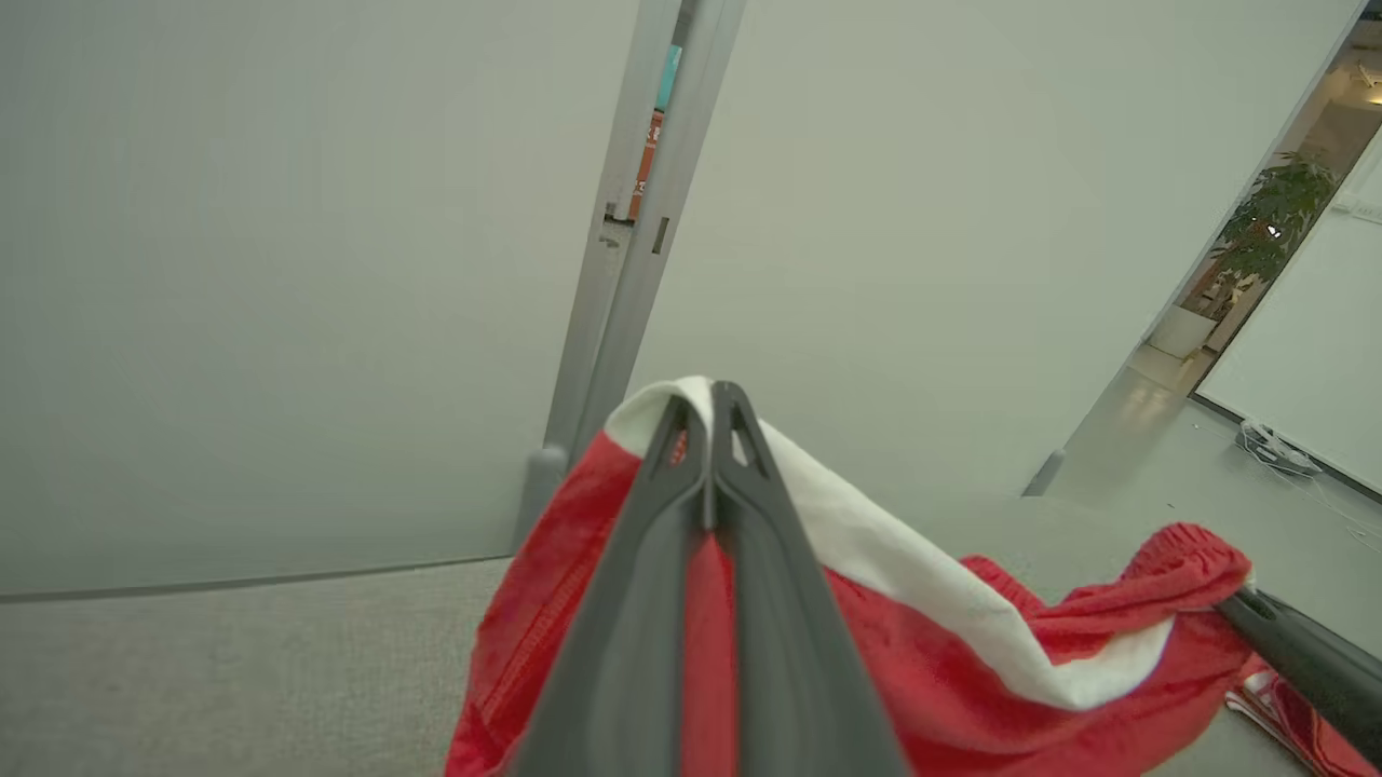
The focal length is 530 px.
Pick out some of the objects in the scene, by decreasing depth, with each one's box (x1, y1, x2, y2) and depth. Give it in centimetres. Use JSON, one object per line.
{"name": "white partition panel", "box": [633, 0, 1358, 515], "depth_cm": 61.7}
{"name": "white partition panel", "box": [0, 0, 637, 592], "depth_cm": 38.9}

